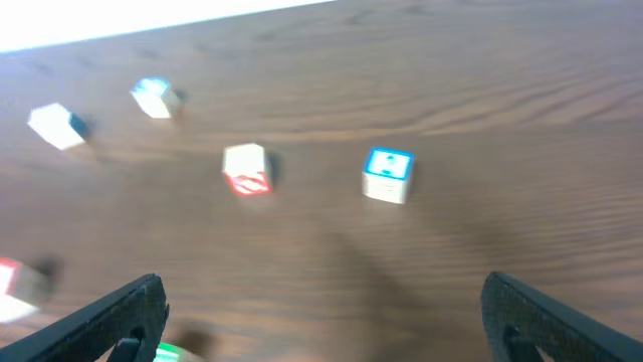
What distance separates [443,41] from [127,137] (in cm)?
40.2

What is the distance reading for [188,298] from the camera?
0.238m

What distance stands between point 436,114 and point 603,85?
16.5 centimetres

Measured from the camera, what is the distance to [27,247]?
29.0 cm

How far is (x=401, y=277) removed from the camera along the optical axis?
0.741ft

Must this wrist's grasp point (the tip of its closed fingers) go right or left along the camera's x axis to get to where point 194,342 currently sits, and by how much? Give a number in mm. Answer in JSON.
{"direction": "left", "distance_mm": 83}

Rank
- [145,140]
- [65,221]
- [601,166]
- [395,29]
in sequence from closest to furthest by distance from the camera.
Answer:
[601,166]
[65,221]
[145,140]
[395,29]

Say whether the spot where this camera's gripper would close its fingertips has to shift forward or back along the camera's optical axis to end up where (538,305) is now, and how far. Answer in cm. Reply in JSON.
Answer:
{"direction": "back", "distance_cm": 2.4}

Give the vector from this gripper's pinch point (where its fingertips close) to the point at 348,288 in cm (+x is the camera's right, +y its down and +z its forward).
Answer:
(2.1, 4.0, 13.2)

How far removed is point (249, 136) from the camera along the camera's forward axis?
34.6 centimetres

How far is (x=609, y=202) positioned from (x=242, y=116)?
1.117ft

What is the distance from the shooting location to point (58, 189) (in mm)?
334

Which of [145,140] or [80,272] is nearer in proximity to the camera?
[80,272]

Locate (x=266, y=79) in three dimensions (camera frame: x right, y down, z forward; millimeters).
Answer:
(-65, -126, 411)

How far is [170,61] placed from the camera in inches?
18.87

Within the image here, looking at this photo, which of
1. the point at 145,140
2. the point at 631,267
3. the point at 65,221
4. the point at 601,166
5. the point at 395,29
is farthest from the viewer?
the point at 395,29

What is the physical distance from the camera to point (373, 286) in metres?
0.224

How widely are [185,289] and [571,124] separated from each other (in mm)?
359

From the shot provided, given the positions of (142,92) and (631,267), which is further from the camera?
(142,92)

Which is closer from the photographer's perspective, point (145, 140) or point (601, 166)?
point (601, 166)

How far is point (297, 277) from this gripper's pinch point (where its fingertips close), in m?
0.147

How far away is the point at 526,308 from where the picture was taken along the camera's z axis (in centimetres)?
7.2

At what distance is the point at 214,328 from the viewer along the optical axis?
221 millimetres

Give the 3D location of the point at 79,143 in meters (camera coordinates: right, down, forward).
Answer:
(-0.282, -0.043, 0.381)

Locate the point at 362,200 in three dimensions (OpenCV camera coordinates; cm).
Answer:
(3.6, 1.7, 27.2)

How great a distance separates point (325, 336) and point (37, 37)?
2.553 feet

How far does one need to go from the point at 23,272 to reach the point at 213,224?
14.9cm
